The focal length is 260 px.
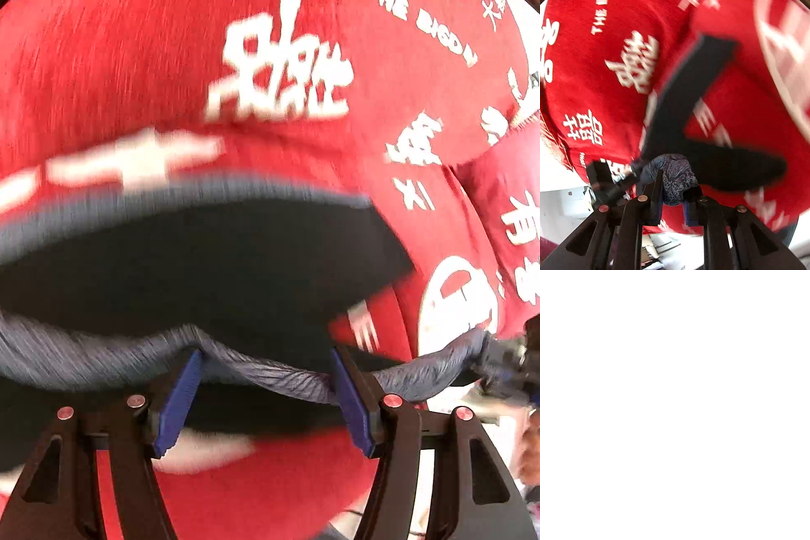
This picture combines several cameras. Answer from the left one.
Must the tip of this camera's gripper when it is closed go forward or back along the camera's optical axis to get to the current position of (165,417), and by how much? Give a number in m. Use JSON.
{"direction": "back", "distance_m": 0.062}

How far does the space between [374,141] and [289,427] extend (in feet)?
1.267

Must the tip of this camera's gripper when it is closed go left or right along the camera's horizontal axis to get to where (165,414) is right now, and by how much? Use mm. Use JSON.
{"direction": "left", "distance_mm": 30}

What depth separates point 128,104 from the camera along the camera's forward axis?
157 mm

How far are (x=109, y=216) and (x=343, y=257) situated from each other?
215 mm

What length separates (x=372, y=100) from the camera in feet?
0.910

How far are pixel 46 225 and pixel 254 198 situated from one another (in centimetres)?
17.8

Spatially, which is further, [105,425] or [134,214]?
[134,214]

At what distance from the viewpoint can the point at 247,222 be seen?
21.4cm

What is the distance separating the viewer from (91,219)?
0.157m

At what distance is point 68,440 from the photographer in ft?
0.148

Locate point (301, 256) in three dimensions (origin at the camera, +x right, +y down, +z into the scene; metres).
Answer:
(0.028, -0.012, 0.228)

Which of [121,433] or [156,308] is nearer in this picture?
[121,433]

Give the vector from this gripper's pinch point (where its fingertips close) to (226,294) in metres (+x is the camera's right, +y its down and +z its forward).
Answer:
(-0.029, -0.024, 0.058)

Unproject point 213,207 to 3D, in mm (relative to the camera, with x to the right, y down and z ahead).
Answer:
(-46, -52, 204)

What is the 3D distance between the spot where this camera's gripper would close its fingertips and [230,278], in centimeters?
7.8

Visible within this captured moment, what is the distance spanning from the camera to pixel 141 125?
0.585 feet

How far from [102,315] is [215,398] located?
0.095 meters

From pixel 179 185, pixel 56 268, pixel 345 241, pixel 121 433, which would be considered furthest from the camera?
pixel 345 241

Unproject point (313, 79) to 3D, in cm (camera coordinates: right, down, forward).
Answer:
(4.9, -21.3, 22.8)

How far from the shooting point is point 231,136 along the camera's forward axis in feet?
0.795

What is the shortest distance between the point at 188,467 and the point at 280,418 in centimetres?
7.9

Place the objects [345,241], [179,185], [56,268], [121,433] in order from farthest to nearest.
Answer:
[345,241] > [179,185] > [56,268] > [121,433]

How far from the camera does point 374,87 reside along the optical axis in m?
0.260

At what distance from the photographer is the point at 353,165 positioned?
13.26 inches

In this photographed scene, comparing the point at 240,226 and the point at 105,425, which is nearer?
the point at 105,425

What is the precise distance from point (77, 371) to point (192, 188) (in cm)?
16.4
